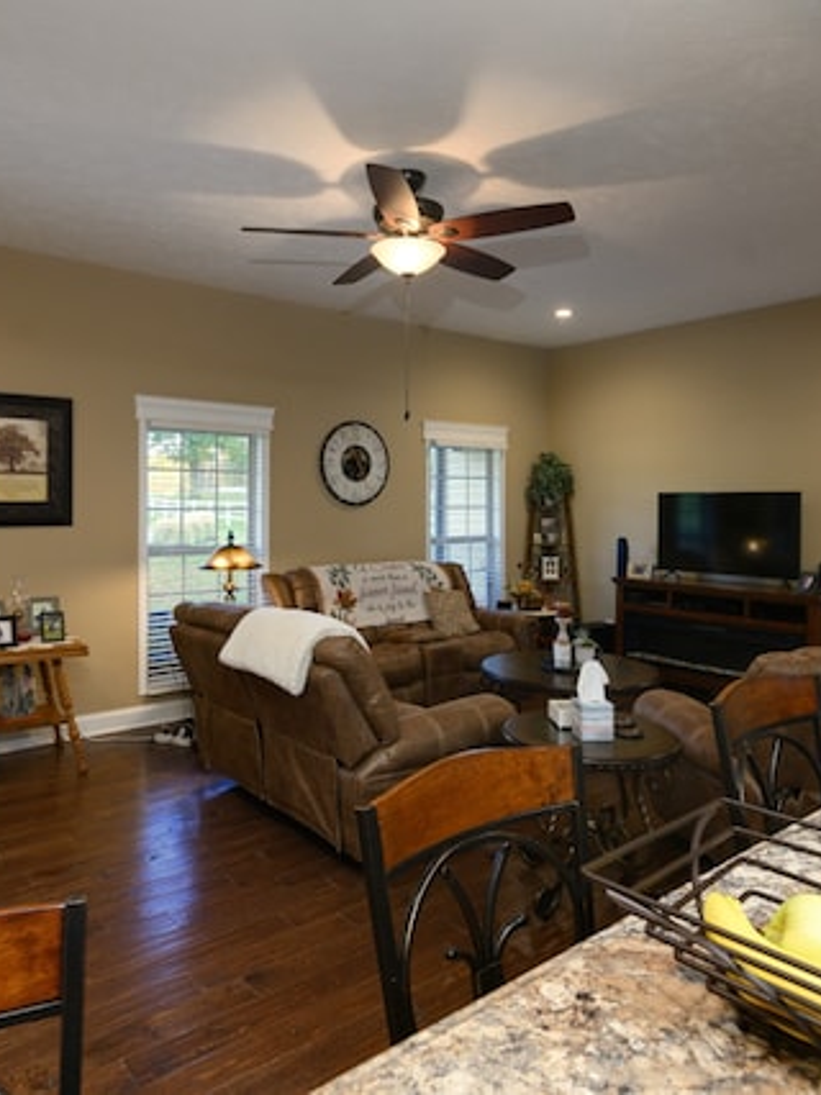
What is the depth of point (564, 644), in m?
4.449
